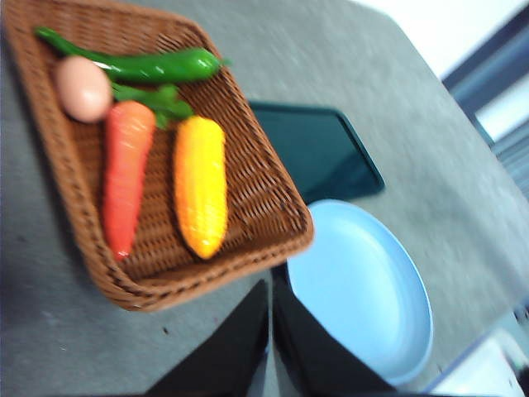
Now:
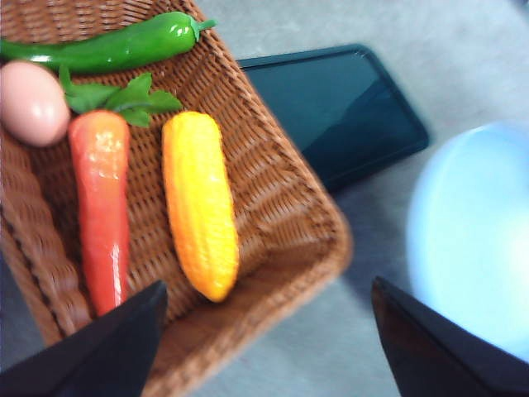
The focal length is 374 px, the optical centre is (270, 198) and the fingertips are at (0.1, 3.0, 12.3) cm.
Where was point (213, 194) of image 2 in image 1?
[213, 174]
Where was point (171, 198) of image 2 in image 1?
[179, 175]
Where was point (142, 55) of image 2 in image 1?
[171, 75]
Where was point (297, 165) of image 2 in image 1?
[281, 170]
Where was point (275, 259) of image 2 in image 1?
[254, 240]
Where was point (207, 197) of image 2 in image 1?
[209, 176]
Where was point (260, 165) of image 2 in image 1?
[251, 170]
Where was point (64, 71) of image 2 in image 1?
[109, 74]
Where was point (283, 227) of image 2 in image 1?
[264, 219]
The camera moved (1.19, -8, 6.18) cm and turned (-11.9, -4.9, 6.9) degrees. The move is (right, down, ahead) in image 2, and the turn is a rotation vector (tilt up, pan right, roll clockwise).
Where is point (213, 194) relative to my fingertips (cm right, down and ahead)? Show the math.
In image 1: (213, 174)
Lens distortion: small
Corrected for the turn = (213, 174) rotated by (11.9, 4.9, -6.9) degrees = (237, 100)
Disparity in y = 100 - 194 = -94 px
Pixels from centre = 100 - 198 = -98 px
Depth = (focal length * move down - pixels from centre * move ahead) / disparity = (374 * (-8) - (-98) * 6.18) / (-94) = (-2992 - (-605.64)) / (-94) = -2386.36 / (-94) = 25.4 cm
Right of the camera = (x - centre x) * depth / focal length = (213 - 270) * 25.4 / 374 = -3.9 cm
Down from the camera = (y - centre y) * depth / focal length = (194 - 198) * 25.4 / 374 = -0.3 cm
Offset = (right, down, depth) - fingertips = (-3.9, -0.3, 25.4) - (0.1, 3.0, 12.3) = (-4.0, -3.3, 13.1) cm
Between the fingers? no
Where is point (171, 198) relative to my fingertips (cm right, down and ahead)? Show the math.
In image 1: (179, 175)
Lens distortion: small
Corrected for the turn = (179, 175) rotated by (11.9, 4.9, -6.9) degrees = (203, 106)
Disparity in y = 106 - 198 = -92 px
Pixels from centre = 106 - 198 = -92 px
Depth = (focal length * move down - pixels from centre * move ahead) / disparity = (374 * (-8) - (-92) * 6.18) / (-92) = (-2992 - (-568.56)) / (-92) = -2423.44 / (-92) = 26.3 cm
Right of the camera = (x - centre x) * depth / focal length = (171 - 270) * 26.3 / 374 = -7.0 cm
Down from the camera = (y - centre y) * depth / focal length = (198 - 198) * 26.3 / 374 = 0.0 cm
Offset = (right, down, depth) - fingertips = (-7.0, 0.0, 26.3) - (0.1, 3.0, 12.3) = (-7.1, -3.0, 14.0) cm
Between the fingers? no
